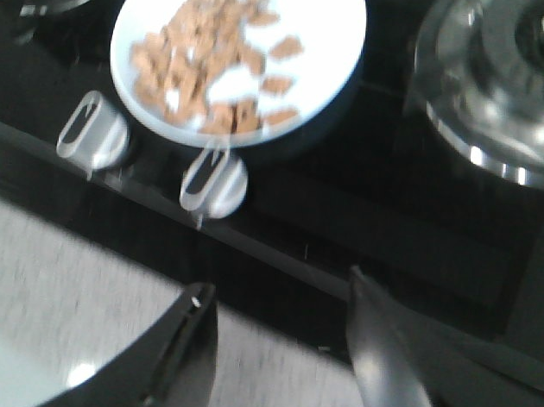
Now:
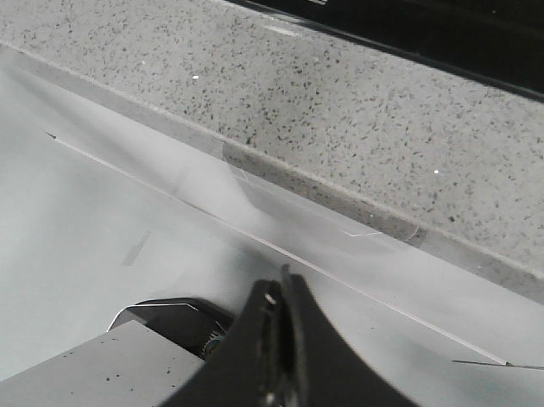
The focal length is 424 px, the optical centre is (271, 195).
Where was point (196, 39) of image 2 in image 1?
hidden
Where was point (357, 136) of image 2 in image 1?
out of view
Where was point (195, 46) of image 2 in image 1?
hidden
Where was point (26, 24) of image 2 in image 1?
out of view
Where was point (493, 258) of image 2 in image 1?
out of view
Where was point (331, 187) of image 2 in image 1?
out of view
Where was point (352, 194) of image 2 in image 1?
out of view
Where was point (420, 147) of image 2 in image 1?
out of view
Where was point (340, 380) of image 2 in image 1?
on the gripper
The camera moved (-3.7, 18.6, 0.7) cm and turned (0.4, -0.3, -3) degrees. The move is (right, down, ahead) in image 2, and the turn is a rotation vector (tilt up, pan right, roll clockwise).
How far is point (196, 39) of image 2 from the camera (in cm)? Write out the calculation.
Match in image 1: hidden, so can't triangulate
Depth ≈ 26.7 cm
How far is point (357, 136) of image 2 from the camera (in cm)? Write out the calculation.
Match in image 1: out of view, so can't triangulate
Depth ≈ 22.8 cm
